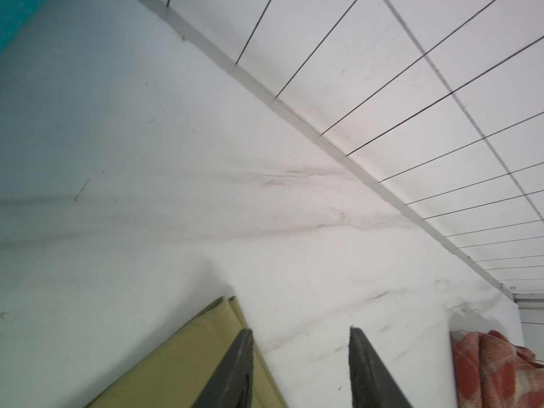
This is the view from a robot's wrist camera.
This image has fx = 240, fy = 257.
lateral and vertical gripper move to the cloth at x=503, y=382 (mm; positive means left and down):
(-297, 278)
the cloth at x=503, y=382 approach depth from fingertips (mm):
132
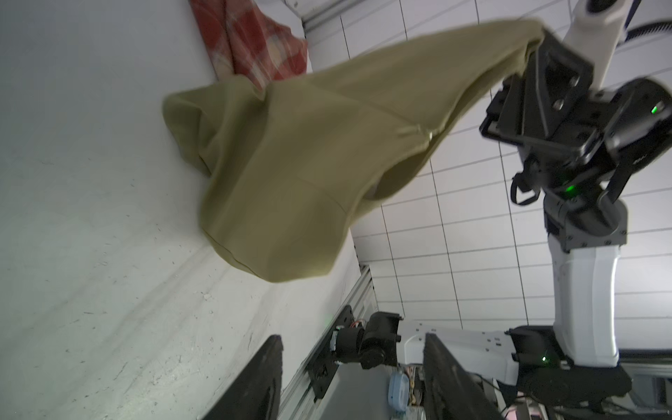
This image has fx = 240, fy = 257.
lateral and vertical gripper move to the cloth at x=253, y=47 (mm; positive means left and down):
(150, -137)
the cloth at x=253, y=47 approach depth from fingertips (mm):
395
